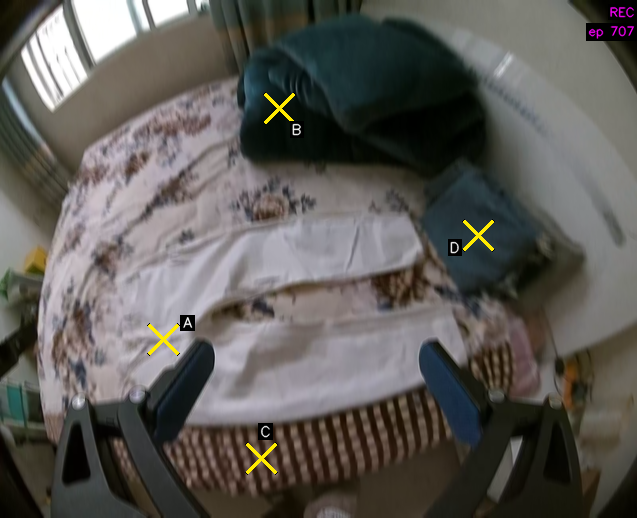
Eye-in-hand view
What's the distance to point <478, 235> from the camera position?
46.5cm
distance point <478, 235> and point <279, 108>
58.9cm
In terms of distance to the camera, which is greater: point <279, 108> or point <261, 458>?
point <279, 108>
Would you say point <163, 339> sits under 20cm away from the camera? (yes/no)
no
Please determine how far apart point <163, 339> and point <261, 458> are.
32.5cm
